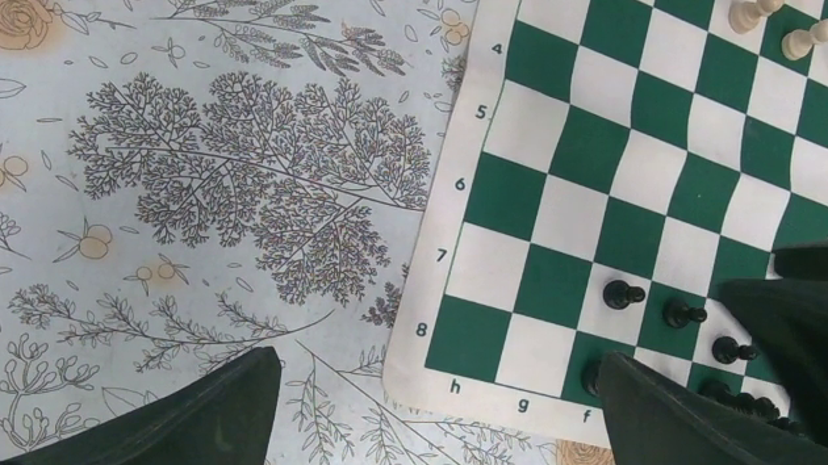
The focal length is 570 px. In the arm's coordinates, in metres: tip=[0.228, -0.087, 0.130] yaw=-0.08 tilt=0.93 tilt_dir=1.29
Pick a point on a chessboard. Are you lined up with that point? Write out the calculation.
Chessboard: pixel (661, 151)
Where the gripper would land if it went straight down: (375, 338)
Gap right in the image ≈ 0.154 m
Gap up in the image ≈ 0.101 m
Image right, in the arm's axes = (cos(yaw), sin(yaw)) = (cos(-0.08), sin(-0.08)) = (0.997, -0.080)
Image up, in the arm's axes = (-sin(yaw), cos(yaw)) = (0.080, 0.997)
Move = gap right × image right + gap up × image up = 0.154 × (0.997, -0.080) + 0.101 × (0.080, 0.997) = (0.162, 0.088) m
New position = tip + move = (0.228, -0.087) + (0.162, 0.088) = (0.390, 0.001) m
Distance to move = √(0.162² + 0.088²) = 0.184 m
Lined up (within 0.02 m)? 0.184 ≥ 0.02, so no
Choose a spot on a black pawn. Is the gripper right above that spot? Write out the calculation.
Black pawn: pixel (681, 313)
Where the gripper would land if it went straight down: (375, 338)
Gap right in the image ≈ 0.162 m
Gap up in the image ≈ 0.012 m
Image right, in the arm's axes = (cos(yaw), sin(yaw)) = (cos(-0.08), sin(-0.08)) = (0.997, -0.080)
Image up, in the arm's axes = (-sin(yaw), cos(yaw)) = (0.080, 0.997)
Move = gap right × image right + gap up × image up = 0.162 × (0.997, -0.080) + 0.012 × (0.080, 0.997) = (0.162, -0.001) m
New position = tip + move = (0.228, -0.087) + (0.162, -0.001) = (0.390, -0.088) m
Distance to move = √(0.162² + (-0.001)²) = 0.162 m
Lined up (within 0.02 m)? 0.162 ≥ 0.02, so no
